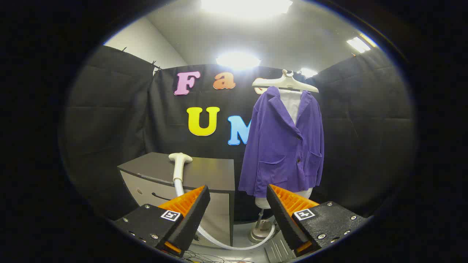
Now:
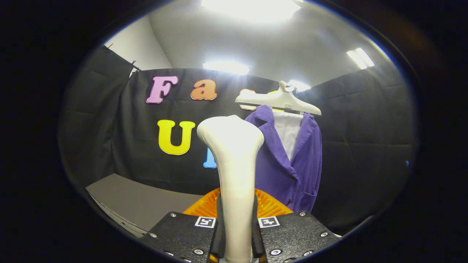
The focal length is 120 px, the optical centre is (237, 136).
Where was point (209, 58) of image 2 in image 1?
[221, 54]
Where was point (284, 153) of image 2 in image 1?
[289, 117]
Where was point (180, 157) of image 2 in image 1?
[207, 138]
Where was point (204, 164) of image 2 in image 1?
[229, 142]
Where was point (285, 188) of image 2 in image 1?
[294, 146]
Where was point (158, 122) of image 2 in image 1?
[187, 110]
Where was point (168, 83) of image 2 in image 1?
[192, 77]
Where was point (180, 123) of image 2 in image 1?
[207, 109]
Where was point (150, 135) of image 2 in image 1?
[180, 121]
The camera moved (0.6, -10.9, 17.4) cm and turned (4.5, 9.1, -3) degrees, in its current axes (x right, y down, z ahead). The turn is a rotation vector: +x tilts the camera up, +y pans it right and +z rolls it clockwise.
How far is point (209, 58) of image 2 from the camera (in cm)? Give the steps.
In image 1: (221, 54)
Lens distortion: too large to triangulate
Depth ≈ 193.2 cm
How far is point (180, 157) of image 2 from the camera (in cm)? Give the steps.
In image 1: (207, 138)
Lens distortion: too large to triangulate
Depth ≈ 81.0 cm
